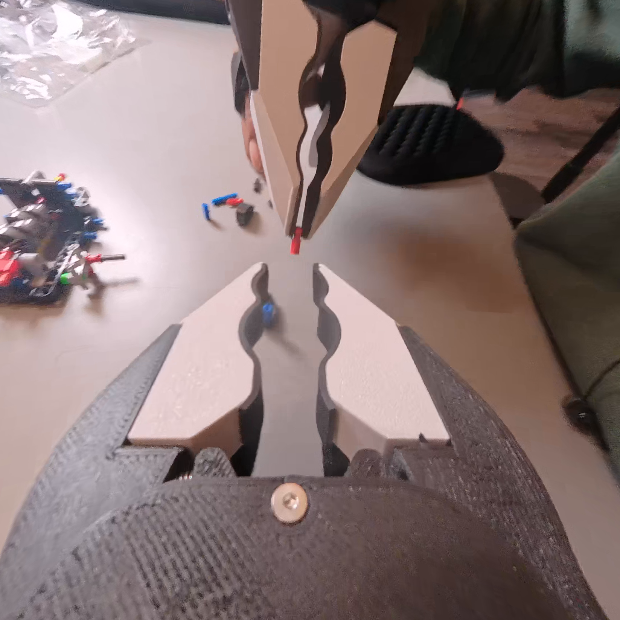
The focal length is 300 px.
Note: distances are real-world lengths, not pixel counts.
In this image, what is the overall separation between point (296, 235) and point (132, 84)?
0.378 meters

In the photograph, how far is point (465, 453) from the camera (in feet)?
0.214

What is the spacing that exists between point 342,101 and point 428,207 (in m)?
0.186

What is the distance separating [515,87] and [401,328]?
1.075ft

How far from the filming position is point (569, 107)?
2.258 m

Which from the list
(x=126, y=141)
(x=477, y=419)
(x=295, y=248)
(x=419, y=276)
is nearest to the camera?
(x=477, y=419)

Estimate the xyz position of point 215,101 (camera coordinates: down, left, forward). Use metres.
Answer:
(-0.258, 0.116, 0.351)

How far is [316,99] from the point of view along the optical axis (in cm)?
17.8

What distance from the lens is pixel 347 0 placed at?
0.132m

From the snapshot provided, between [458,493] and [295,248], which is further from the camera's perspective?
[295,248]

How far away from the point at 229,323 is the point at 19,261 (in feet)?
0.601

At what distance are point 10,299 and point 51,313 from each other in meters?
0.025

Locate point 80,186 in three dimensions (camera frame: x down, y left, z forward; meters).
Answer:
(-0.111, 0.204, 0.250)

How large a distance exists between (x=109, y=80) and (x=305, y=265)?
14.46 inches

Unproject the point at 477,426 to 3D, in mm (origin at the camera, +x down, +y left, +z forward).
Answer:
(25, -36, 70)

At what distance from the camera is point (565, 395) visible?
211 mm

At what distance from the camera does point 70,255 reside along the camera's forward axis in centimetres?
20.3

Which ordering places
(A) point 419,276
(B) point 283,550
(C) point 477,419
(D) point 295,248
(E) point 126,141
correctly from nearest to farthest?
(B) point 283,550, (C) point 477,419, (D) point 295,248, (A) point 419,276, (E) point 126,141

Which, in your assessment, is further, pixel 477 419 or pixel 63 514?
pixel 477 419

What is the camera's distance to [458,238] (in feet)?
0.913

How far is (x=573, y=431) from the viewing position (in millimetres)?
200

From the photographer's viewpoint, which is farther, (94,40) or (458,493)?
(94,40)

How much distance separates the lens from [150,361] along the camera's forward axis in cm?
8.0
